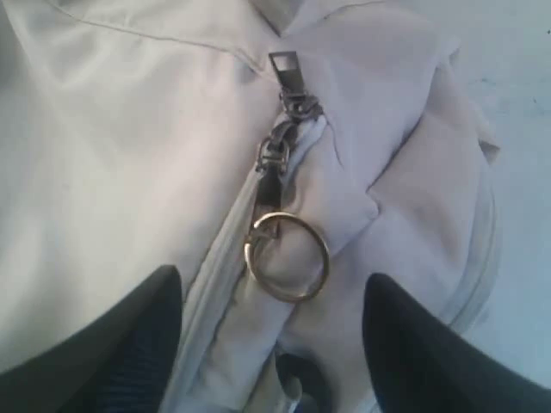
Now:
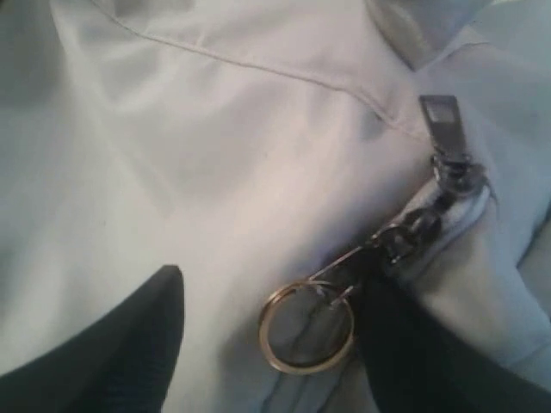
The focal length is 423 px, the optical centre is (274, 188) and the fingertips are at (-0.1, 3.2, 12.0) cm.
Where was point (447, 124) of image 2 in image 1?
[290, 71]
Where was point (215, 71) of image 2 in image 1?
[139, 46]
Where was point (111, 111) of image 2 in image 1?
[60, 88]
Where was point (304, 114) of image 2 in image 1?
[203, 73]
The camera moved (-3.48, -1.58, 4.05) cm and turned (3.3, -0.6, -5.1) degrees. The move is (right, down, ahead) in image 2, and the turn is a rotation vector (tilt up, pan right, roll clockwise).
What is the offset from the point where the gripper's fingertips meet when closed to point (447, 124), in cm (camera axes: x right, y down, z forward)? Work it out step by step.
In image 1: (290, 71)
Lens distortion: small
Without the rotation = (290, 71) rotated by (-3.3, 0.6, 5.1) degrees = (303, 99)
Parallax in x = 303 - 447 = -144 px
Pixels from centre = 303 - 274 = 29 px
Depth = (focal length × move right - pixels from centre × move ahead) / parallax = (423 × (-3.48) - 29 × 4.05) / (-144) = (-1472.04 - 117.45) / (-144) = -1589.49 / (-144) = 11.0 cm
Right of the camera = (x - centre x) × depth / focal length = (447 - 274) × 11.0 / 423 = 4.5 cm
Down from the camera = (y - centre y) × depth / focal length = (124 - 188) × 11.0 / 423 = -1.7 cm
Offset = (right, down, depth) - fingertips = (4.5, -1.7, 11.0) - (-0.1, 3.2, 12.0) = (4.6, -4.9, -1.0) cm
Between the fingers? no
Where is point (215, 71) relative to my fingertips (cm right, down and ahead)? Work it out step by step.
In image 1: (139, 46)
Lens distortion: small
Without the rotation = (139, 46) rotated by (-3.3, 0.6, 5.1) degrees = (158, 62)
Parallax in x = 158 - 215 = -57 px
Pixels from centre = 158 - 274 = -116 px
Depth = (focal length × move right - pixels from centre × move ahead) / parallax = (423 × (-3.48) - (-116) × 4.05) / (-57) = (-1472.04 - (-469.8)) / (-57) = -1002.24 / (-57) = 17.6 cm
Right of the camera = (x - centre x) × depth / focal length = (215 - 274) × 17.6 / 423 = -2.5 cm
Down from the camera = (y - centre y) × depth / focal length = (71 - 188) × 17.6 / 423 = -4.9 cm
Offset = (right, down, depth) - fingertips = (-2.5, -4.9, 17.6) - (-0.1, 3.2, 12.0) = (-2.4, -8.1, 5.6) cm
Between the fingers? no
